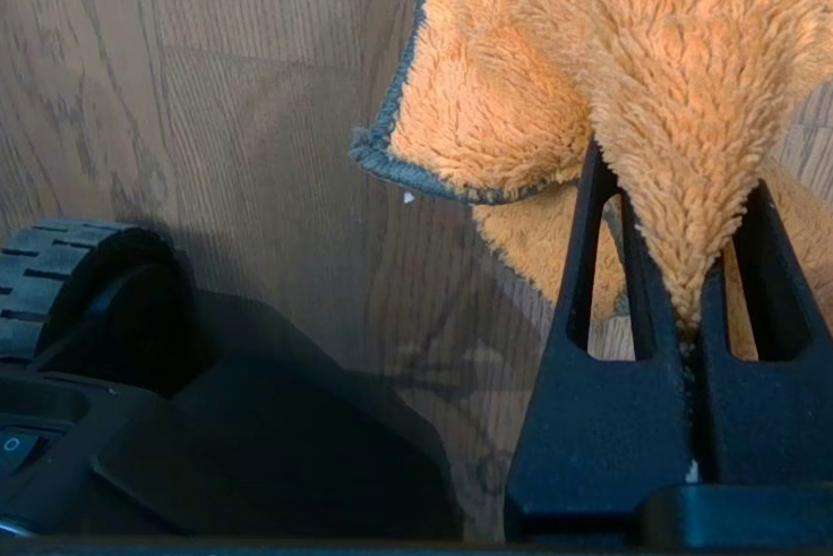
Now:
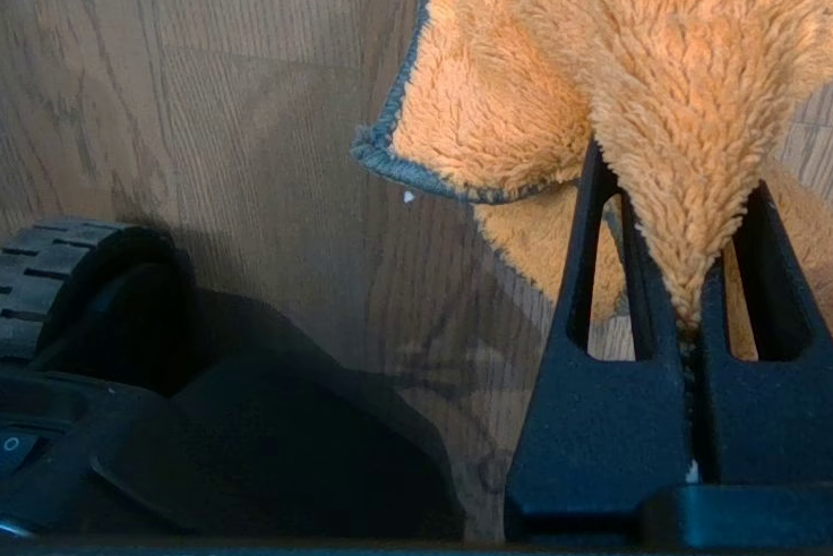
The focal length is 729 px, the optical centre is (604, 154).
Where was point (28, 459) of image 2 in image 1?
[29, 459]
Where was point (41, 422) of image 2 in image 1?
[41, 423]
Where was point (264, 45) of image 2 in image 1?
[264, 47]
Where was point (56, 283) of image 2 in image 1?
[56, 284]
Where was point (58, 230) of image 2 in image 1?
[58, 231]
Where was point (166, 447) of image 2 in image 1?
[167, 448]
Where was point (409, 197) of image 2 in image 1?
[408, 198]
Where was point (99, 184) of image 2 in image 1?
[98, 185]
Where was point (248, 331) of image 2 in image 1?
[247, 332]
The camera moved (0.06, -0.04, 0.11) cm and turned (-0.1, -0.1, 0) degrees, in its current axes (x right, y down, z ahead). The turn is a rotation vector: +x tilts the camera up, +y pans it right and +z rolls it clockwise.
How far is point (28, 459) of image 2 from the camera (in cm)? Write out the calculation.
Match in image 1: (29, 459)
Lens distortion: too large to triangulate
Depth by eye ≈ 30.3 cm
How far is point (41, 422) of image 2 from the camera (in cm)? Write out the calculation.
Match in image 1: (41, 423)
Lens distortion: too large to triangulate
Depth by eye ≈ 32.9 cm
